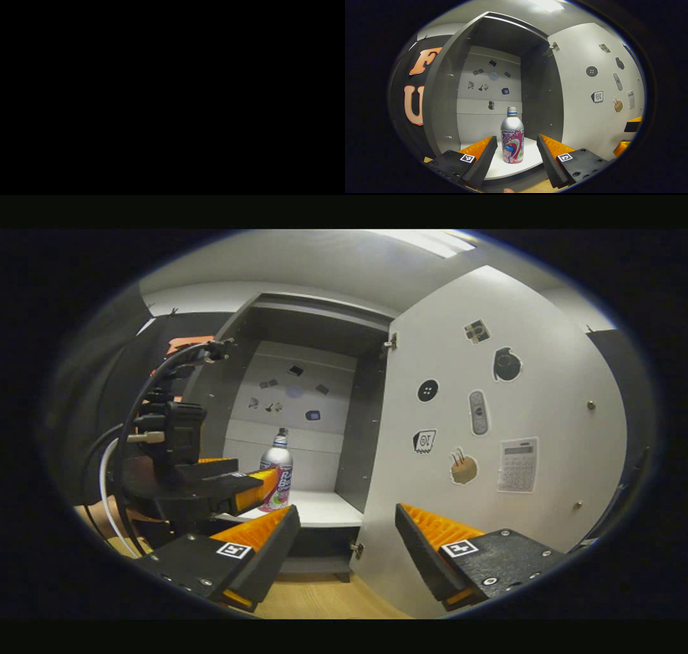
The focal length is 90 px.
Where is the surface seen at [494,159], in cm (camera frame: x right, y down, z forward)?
(-6.6, 22.3, 19.9)

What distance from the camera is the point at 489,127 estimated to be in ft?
1.225

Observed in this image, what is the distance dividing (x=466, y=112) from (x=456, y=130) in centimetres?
10.1

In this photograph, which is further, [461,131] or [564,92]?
[461,131]

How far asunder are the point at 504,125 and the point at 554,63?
1.076ft

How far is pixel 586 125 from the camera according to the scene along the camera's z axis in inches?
7.04

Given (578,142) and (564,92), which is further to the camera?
(564,92)

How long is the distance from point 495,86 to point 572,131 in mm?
408

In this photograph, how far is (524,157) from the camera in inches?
8.53

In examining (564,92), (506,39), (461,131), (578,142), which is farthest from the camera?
(506,39)

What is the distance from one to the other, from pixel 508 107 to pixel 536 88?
0.234 m

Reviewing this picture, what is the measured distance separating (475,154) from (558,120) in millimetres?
296

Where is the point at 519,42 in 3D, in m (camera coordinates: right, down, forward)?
(0.021, -0.332, 0.365)

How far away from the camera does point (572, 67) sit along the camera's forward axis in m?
0.232

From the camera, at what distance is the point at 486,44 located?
0.377 metres

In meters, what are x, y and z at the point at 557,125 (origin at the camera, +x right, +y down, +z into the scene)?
(0.158, 0.118, 0.284)

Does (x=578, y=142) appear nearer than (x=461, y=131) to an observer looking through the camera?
Yes

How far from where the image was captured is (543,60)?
1.191ft

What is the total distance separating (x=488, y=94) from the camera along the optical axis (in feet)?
1.318

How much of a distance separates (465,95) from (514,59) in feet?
1.305

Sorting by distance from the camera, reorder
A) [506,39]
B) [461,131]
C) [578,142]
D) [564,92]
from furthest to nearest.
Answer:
[506,39] → [461,131] → [564,92] → [578,142]

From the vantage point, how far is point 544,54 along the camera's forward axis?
357mm

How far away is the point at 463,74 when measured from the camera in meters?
0.344
